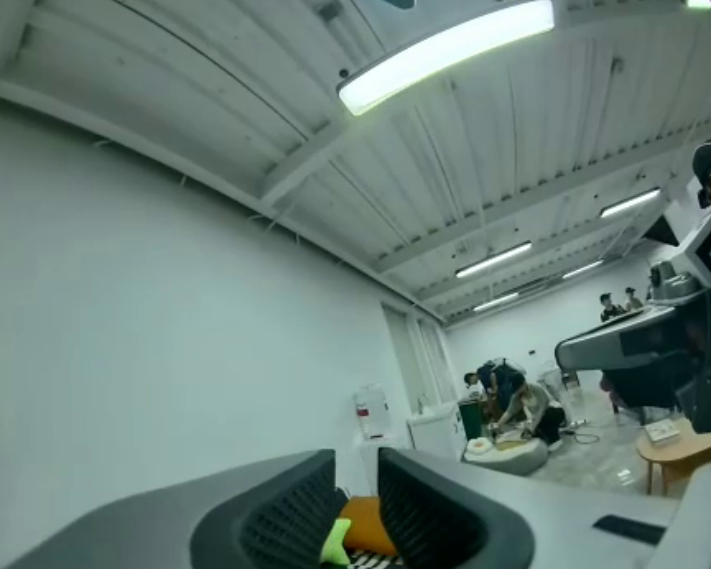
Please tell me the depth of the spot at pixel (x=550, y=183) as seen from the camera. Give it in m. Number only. 2.24
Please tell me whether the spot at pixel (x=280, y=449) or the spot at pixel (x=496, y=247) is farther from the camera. spot at pixel (x=496, y=247)
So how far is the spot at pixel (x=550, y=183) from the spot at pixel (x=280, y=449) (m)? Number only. 3.41
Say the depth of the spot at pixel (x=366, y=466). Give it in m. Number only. 1.72
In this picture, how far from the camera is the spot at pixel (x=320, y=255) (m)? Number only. 2.60
